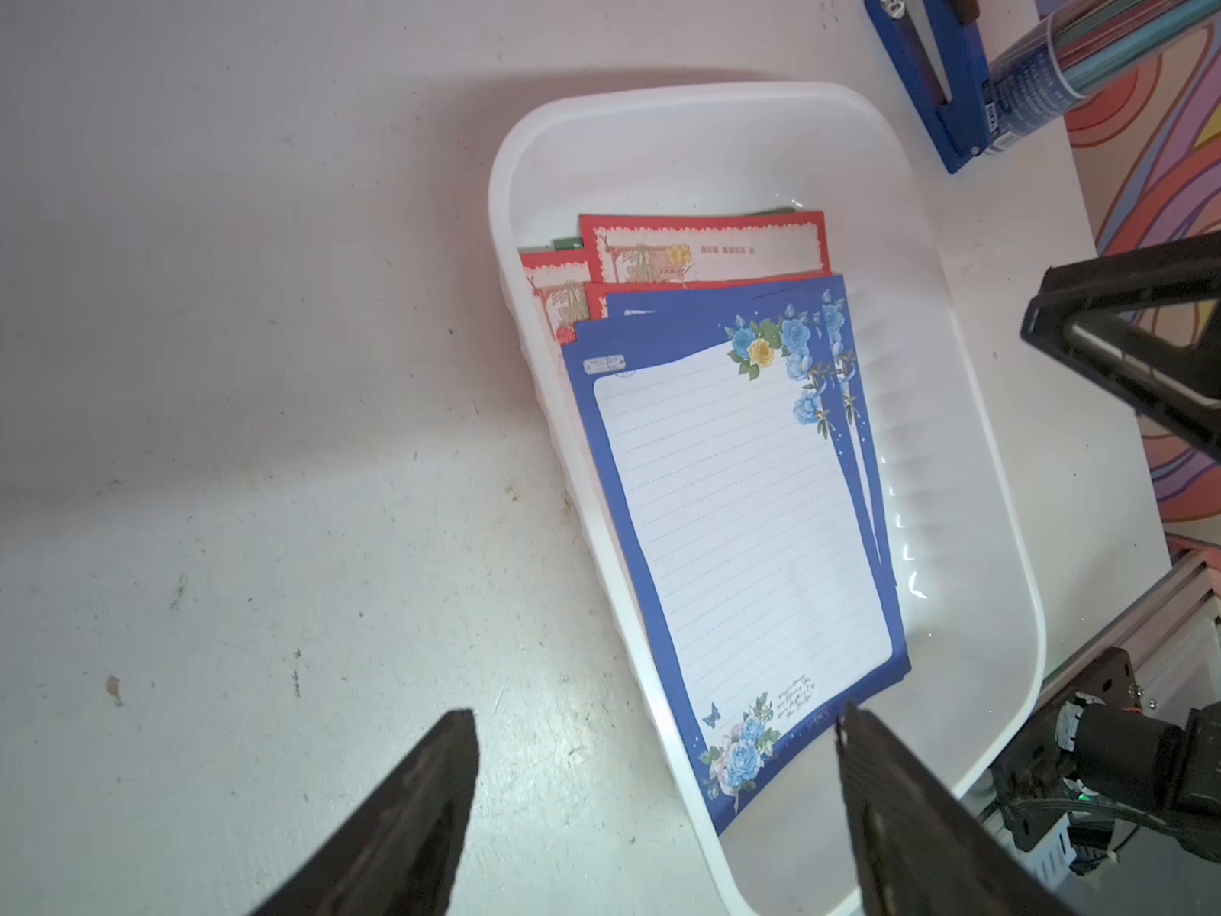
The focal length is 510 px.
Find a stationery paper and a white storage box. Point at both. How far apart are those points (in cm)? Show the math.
Stationery paper: at (709, 395), depth ≈ 30.1 cm
White storage box: at (739, 147), depth ≈ 28.1 cm
Difference across the image ≈ 12.6 cm
Depth difference = 30.1 - 28.1 = 2.0 cm
Straight-line distance = sqrt(difference across the image^2 + depth difference^2) = sqrt(12.6^2 + 2.0^2) = 12.8 cm
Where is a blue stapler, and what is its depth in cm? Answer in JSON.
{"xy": [958, 119], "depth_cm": 41.2}
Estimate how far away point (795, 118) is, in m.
0.277
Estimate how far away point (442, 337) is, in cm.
24.5
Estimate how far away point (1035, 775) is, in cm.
38.8
